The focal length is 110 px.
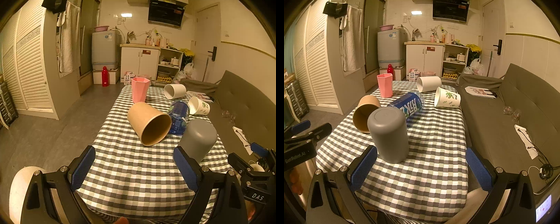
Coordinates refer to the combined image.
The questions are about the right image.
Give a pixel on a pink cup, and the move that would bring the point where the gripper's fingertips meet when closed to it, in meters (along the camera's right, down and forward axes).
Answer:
[385, 84], offset (-0.146, -0.159, 0.260)

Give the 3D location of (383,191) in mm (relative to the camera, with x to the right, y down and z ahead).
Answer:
(-71, 139, 149)

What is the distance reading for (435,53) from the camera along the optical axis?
1725mm

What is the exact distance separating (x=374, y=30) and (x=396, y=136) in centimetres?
223.8

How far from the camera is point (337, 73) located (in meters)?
0.889

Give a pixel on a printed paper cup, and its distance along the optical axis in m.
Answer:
(447, 100), 0.344 m

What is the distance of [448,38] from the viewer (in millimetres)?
1618

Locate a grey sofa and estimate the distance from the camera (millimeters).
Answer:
(485, 123), 623 millimeters

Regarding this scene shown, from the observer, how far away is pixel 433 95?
453 millimetres

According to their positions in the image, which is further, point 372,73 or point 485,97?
point 372,73

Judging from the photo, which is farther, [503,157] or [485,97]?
[485,97]

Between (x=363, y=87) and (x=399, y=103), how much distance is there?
5.233 feet

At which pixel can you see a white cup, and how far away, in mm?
[429,83], 447 mm

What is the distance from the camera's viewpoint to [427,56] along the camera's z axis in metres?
1.787

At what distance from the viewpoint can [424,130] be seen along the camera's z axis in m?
0.287

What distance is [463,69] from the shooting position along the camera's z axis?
1.946 meters

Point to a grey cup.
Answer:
(389,134)

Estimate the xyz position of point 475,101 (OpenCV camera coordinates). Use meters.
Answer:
(0.468, -0.124, 0.846)

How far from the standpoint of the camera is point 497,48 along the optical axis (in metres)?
1.063

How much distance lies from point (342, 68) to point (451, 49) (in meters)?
1.974

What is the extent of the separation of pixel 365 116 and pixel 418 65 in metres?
1.891

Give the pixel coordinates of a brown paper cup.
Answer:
(365, 112)

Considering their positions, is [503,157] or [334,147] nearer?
[334,147]
